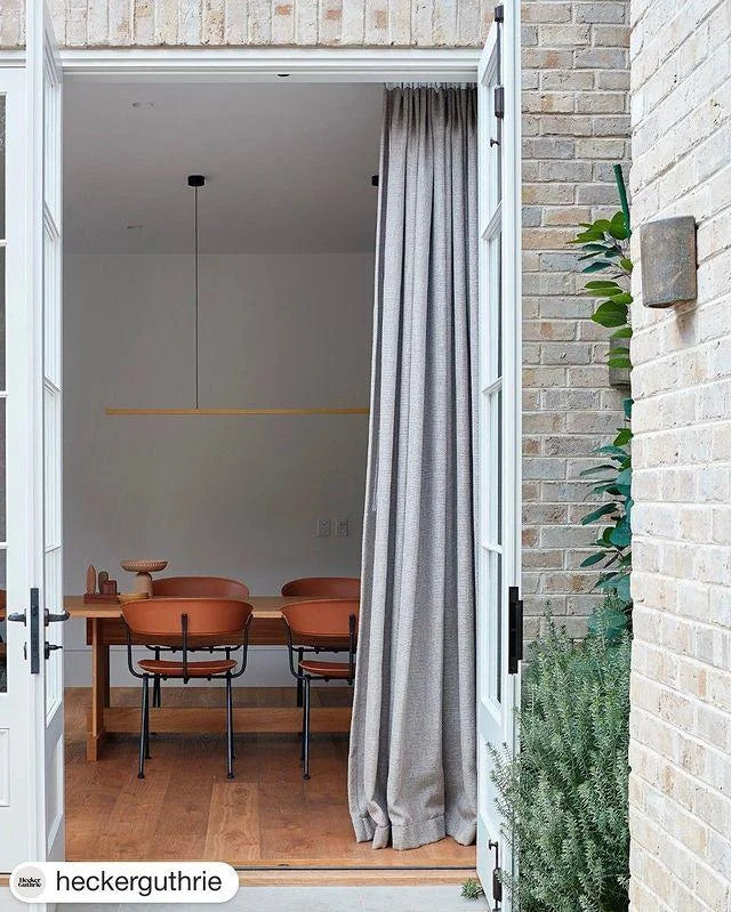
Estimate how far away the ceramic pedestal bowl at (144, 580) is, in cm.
560.9
